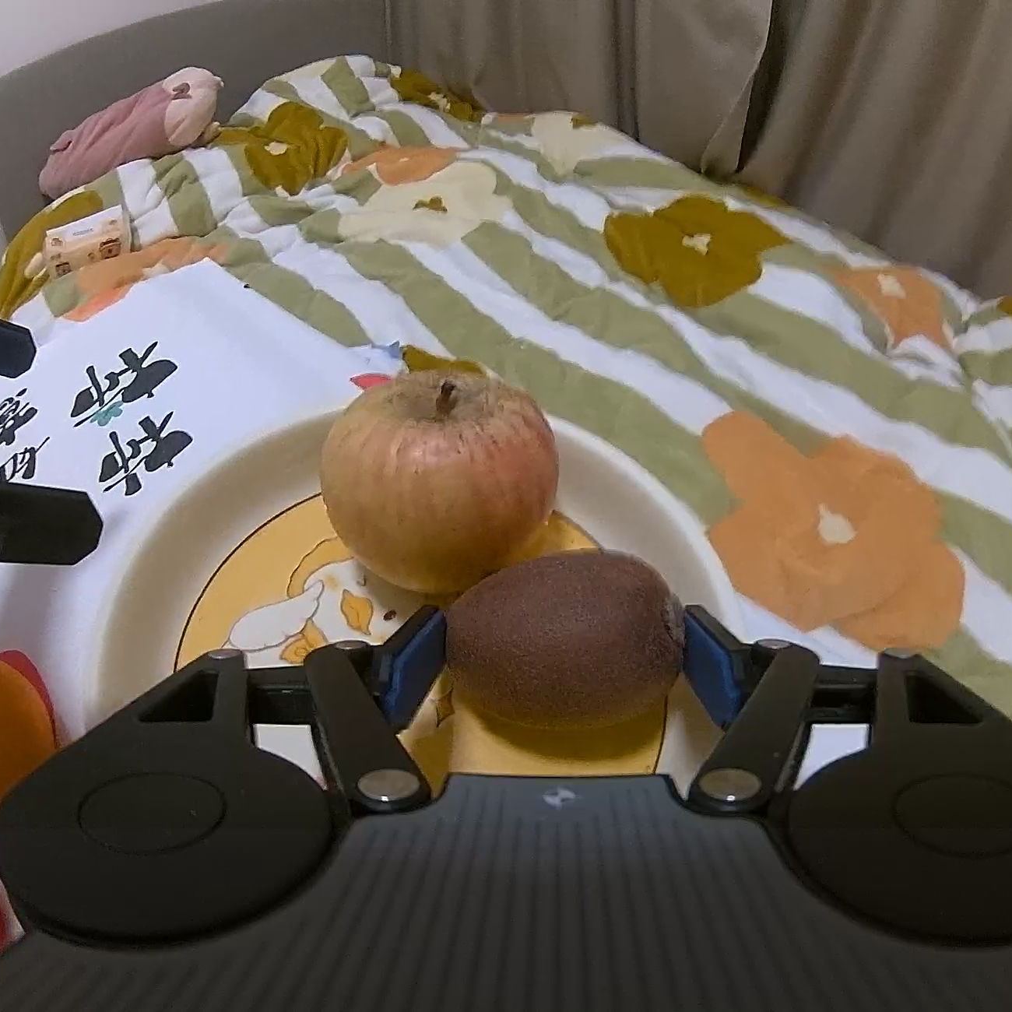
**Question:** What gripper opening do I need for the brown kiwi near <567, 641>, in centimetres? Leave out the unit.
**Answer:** 5.4

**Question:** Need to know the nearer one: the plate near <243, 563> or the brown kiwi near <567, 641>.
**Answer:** brown kiwi

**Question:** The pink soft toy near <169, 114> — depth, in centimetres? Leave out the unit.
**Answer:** 71.3

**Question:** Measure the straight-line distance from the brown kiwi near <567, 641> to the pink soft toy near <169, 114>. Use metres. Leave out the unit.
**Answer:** 1.148

